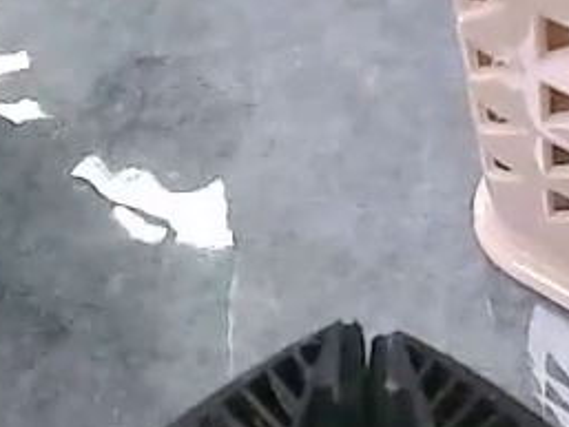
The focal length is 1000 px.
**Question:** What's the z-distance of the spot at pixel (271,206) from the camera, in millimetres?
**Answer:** about 232 mm

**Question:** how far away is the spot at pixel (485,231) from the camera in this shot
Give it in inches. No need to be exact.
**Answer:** about 8 in

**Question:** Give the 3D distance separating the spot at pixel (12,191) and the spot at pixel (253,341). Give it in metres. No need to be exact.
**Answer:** about 0.08 m

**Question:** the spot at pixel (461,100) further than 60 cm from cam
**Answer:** no

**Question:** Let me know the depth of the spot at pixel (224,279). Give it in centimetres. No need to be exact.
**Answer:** about 23 cm

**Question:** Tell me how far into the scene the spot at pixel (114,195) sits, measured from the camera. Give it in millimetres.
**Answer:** about 245 mm

